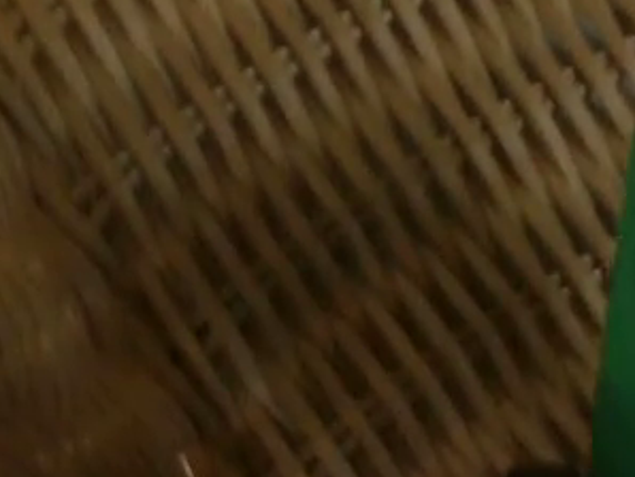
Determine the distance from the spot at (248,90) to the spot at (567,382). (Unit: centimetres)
6.1
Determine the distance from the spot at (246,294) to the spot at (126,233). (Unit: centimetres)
1.8
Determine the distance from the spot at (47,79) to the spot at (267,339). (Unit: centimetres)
4.7
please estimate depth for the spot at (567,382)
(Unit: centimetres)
18.3
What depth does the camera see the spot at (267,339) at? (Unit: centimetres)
17.8
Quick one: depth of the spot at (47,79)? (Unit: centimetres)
18.1
